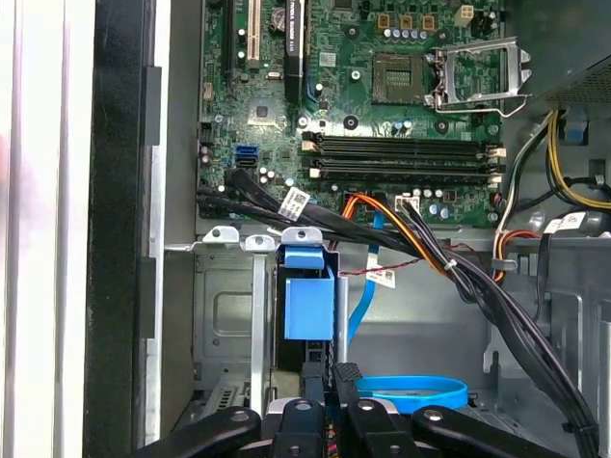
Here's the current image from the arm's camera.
The silver sheet-metal drive cage at [224, 315] has a depth from the camera of 31.2 cm.
The actual distance between the spot at pixel [539, 102] and the blue-framed silver disk at [308, 308] is close to 25.3 cm.
Measured from the camera, the blue-framed silver disk at [308, 308] is 16.2 cm away.
The distance between the camera and the spot at pixel [13, 135] comes out to 31.3 cm.
The spot at pixel [226, 379] is at a depth of 30.9 cm.
Measured point to point, the spot at pixel [51, 45] and the silver sheet-metal drive cage at [224, 315] are 26.7 cm apart.
Between the spot at pixel [539, 102] and the spot at pixel [552, 271], the one lying at greater depth is the spot at pixel [539, 102].
